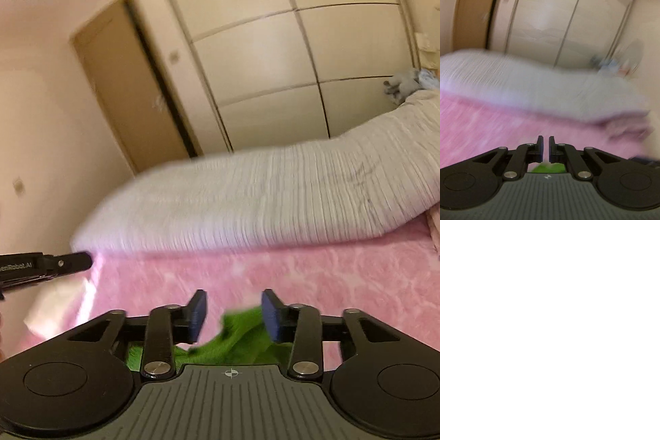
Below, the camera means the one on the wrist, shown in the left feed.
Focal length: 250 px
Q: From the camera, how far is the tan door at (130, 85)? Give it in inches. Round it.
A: 77 in
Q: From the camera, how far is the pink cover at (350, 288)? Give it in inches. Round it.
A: 22 in
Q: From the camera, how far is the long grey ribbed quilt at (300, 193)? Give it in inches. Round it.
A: 29 in
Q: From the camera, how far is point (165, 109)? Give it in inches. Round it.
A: 80 in
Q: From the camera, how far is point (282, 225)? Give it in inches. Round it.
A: 28 in
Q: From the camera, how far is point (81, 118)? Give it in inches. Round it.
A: 77 in
